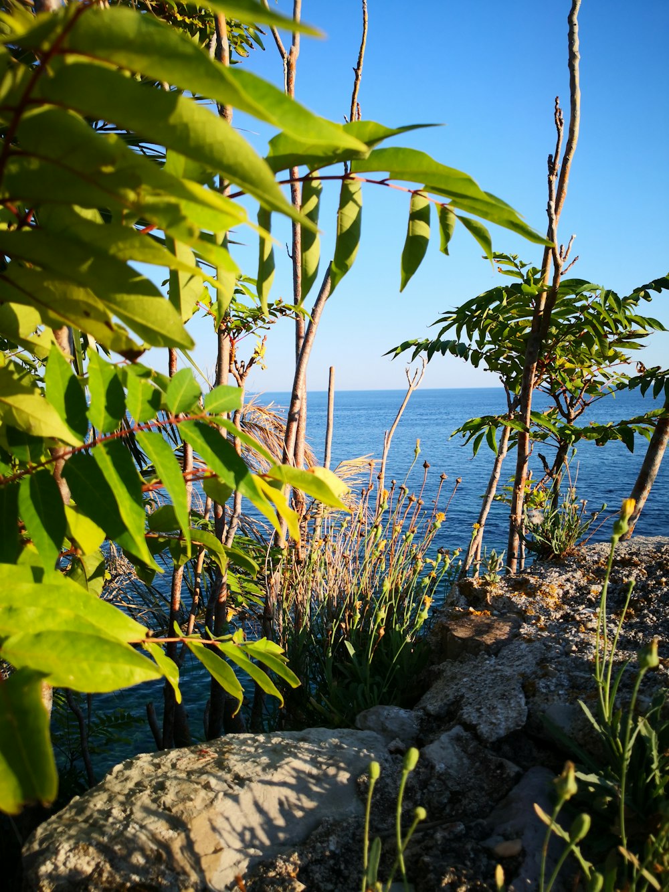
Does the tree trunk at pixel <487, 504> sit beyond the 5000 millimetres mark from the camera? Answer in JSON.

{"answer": false}

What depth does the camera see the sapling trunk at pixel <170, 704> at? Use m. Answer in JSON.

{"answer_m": 1.81}

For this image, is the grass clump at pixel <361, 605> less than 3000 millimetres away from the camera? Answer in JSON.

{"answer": true}

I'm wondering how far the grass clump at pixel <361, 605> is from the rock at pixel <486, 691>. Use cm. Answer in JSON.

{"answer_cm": 68}

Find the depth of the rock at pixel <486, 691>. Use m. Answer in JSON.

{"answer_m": 1.55}

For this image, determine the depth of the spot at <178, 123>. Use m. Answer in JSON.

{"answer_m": 0.67}

